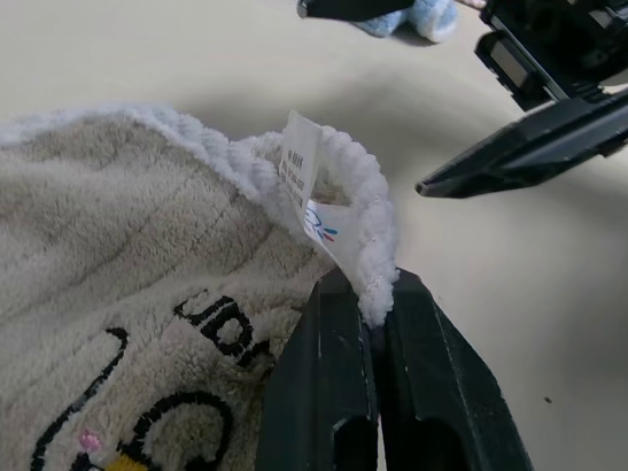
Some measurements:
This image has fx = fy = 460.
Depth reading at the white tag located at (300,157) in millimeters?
105
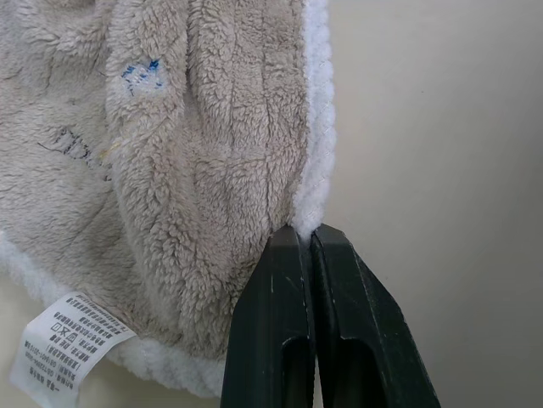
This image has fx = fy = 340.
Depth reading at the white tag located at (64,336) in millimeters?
83
